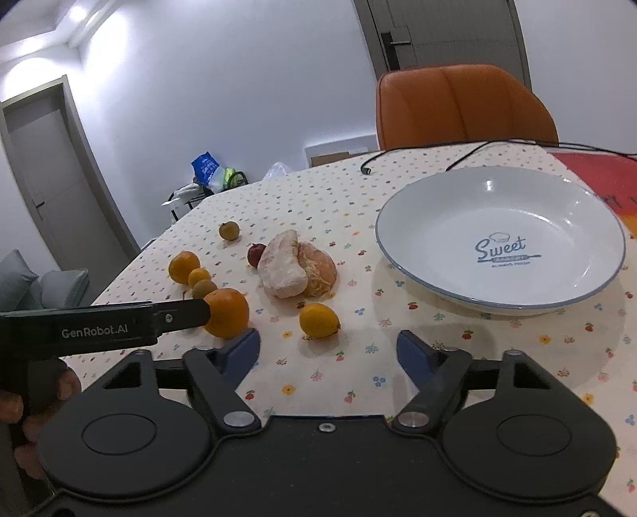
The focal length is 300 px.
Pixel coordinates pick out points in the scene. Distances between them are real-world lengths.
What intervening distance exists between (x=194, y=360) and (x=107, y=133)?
9.804 feet

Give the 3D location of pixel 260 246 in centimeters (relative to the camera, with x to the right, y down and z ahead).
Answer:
(-7.0, -1.7, 30.4)

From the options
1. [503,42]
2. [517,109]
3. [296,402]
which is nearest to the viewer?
[296,402]

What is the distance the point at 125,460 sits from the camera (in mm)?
35

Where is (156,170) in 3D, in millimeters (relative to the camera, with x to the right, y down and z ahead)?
(-1423, -773, 2099)

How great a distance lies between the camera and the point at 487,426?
4.9 cm

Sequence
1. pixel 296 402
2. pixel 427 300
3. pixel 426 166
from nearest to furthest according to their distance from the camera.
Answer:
pixel 296 402
pixel 427 300
pixel 426 166

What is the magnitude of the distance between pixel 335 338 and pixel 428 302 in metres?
0.07

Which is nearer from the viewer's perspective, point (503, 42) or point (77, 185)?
point (503, 42)

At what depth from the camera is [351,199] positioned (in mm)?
381

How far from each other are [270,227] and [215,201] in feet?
0.90

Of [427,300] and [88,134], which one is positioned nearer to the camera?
[427,300]

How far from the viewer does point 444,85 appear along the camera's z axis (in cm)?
57.7

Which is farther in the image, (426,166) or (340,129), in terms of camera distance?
(340,129)

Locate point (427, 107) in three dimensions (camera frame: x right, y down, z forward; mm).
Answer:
(222, -344, 568)

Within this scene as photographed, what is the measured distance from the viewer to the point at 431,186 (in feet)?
0.92

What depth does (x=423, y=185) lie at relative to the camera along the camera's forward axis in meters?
0.28

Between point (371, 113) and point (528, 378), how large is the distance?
172.9 cm

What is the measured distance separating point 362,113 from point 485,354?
1.67 meters

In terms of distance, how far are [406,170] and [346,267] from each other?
24.2cm

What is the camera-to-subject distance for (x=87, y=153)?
1.88 m

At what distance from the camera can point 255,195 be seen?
52.8 cm

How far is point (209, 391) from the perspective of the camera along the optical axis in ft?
0.22
